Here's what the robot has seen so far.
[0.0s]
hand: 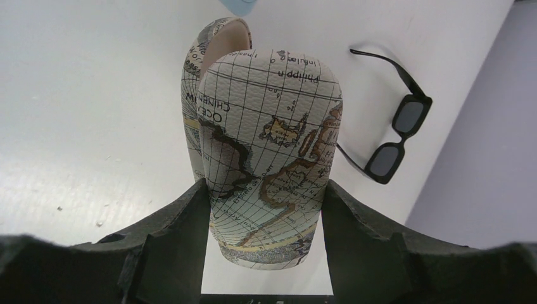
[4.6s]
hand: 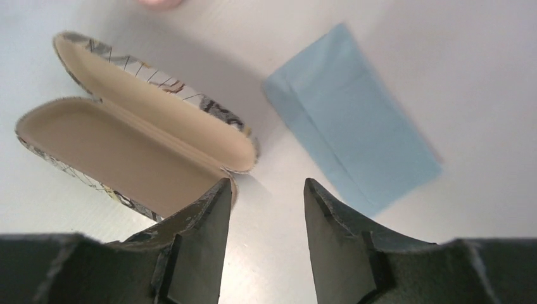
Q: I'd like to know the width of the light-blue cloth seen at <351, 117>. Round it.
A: 3 in
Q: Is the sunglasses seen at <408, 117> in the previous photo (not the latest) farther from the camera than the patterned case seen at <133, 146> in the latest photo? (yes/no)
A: yes
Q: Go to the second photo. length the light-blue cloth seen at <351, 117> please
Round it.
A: 5 in
